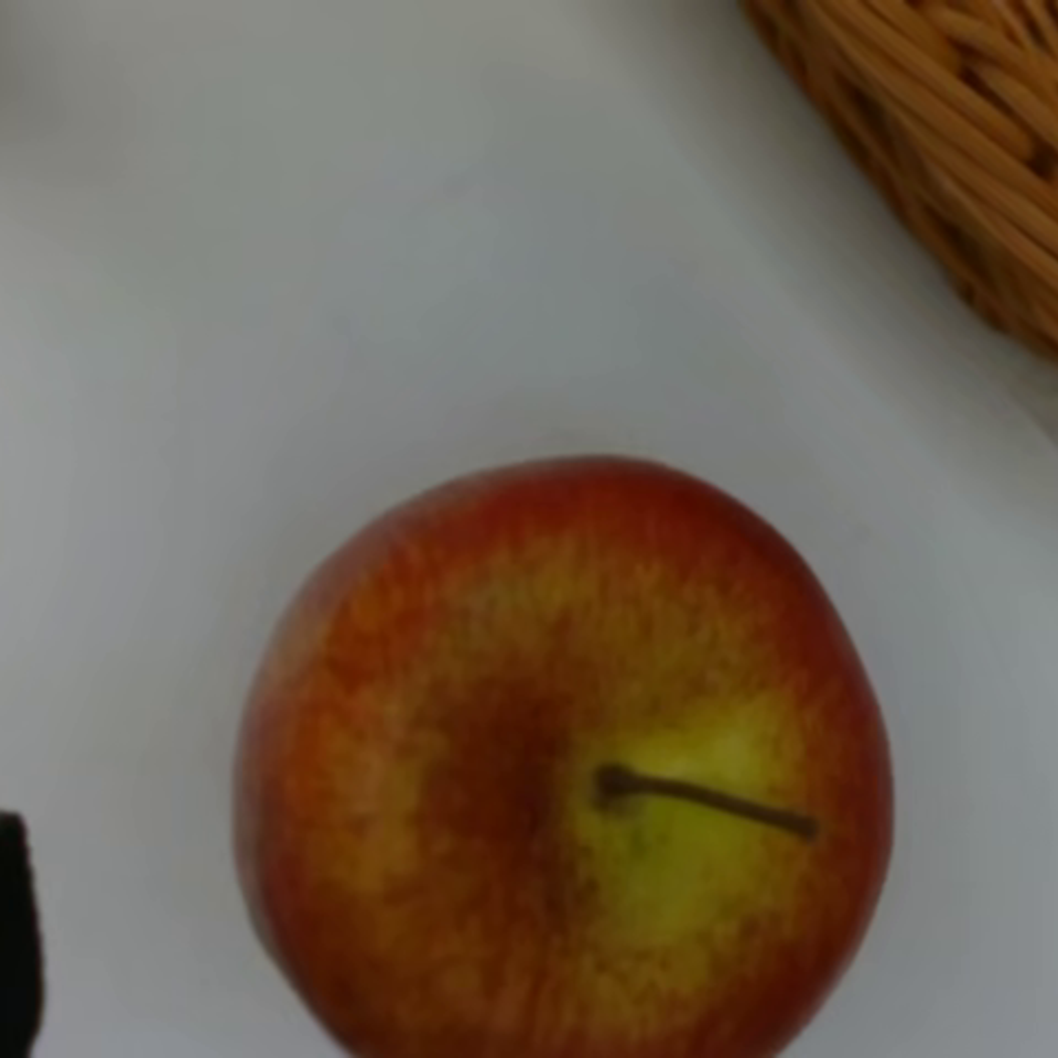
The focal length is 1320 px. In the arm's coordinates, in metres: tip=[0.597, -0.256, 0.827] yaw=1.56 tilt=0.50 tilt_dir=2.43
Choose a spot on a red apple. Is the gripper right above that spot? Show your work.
Red apple: pixel (556, 772)
Where the gripper would land: (512, 835)
Offset right in the picture ≈ 0.006 m
Offset up in the picture ≈ 0.006 m
Picture right, in the arm's axes = (cos(yaw), sin(yaw)) = (cos(1.56), sin(1.56)) = (0.011, 1.000)
Picture up, in the arm's axes = (-sin(yaw), cos(yaw)) = (-1.000, 0.011)
Move = offset right × picture right + offset up × picture up = 0.006 × (0.011, 1.000) + 0.006 × (-1.000, 0.011) = (-0.006, 0.006) m
New position = tip + move = (0.597, -0.256) + (-0.006, 0.006) = (0.591, -0.250) m
Distance to move = √((-0.006)² + 0.006²) = 0.008 m
Lined up (within 0.02 m)? 0.008 < 0.02, so yes
